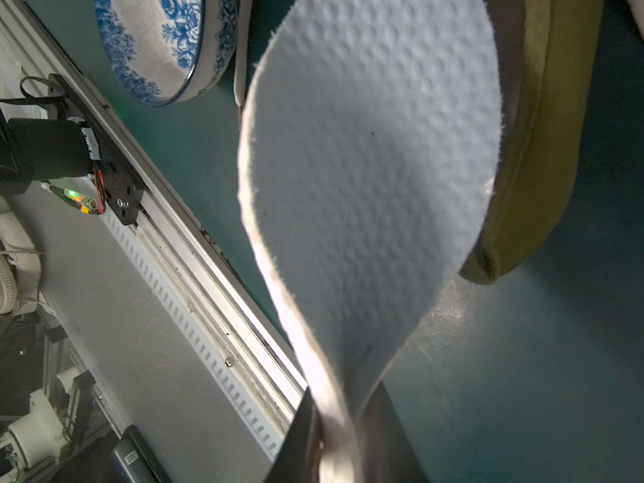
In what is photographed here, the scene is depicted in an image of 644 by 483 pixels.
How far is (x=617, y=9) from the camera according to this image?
118 millimetres

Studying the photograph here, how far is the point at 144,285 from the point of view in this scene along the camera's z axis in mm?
395

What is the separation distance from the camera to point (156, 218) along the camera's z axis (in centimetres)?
34.1

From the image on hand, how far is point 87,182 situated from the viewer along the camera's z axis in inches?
13.89

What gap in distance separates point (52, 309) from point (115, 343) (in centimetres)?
25.2

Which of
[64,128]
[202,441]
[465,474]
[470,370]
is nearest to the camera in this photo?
[470,370]

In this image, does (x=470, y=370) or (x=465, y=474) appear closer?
(x=470, y=370)

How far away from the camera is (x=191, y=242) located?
317 mm

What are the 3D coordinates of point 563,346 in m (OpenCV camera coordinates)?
(0.138, 0.056, 0.158)

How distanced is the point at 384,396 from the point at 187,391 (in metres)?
0.41

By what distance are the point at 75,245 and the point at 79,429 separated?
44.4 cm

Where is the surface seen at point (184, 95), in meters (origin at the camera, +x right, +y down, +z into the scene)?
(-0.091, -0.091, 0.193)

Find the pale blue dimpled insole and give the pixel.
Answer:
(369, 158)

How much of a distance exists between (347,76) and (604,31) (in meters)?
0.14

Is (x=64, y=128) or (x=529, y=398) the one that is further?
(x=64, y=128)

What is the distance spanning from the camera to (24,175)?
0.983 feet

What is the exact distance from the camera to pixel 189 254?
325 mm

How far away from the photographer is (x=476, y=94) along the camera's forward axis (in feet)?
0.21
